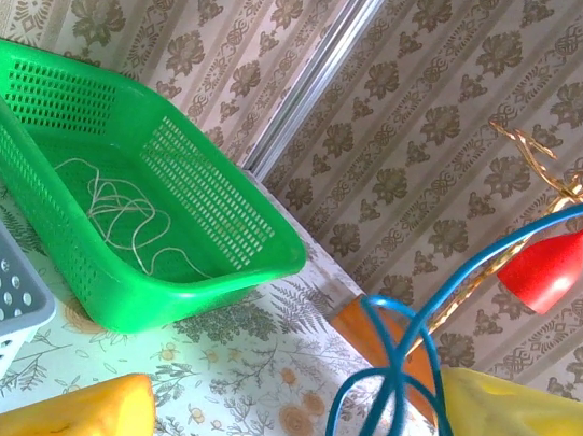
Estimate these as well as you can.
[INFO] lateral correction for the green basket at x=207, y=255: left
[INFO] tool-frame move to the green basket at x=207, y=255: left 10.2 cm; down 17.8 cm; forward 39.8 cm
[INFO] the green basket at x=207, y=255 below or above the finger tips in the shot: above
